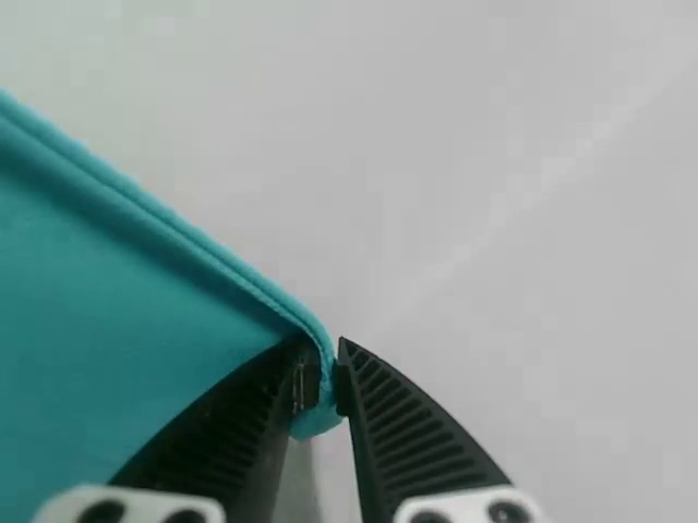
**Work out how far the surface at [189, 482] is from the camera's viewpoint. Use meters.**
Approx. 0.081 m

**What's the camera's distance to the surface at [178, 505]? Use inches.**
Approx. 2.8 in

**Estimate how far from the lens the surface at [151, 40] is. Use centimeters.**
Approx. 48.8 cm

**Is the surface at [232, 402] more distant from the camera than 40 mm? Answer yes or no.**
Yes

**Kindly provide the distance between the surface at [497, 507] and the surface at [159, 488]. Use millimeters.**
Approx. 52 mm

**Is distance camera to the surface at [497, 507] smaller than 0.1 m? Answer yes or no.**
Yes

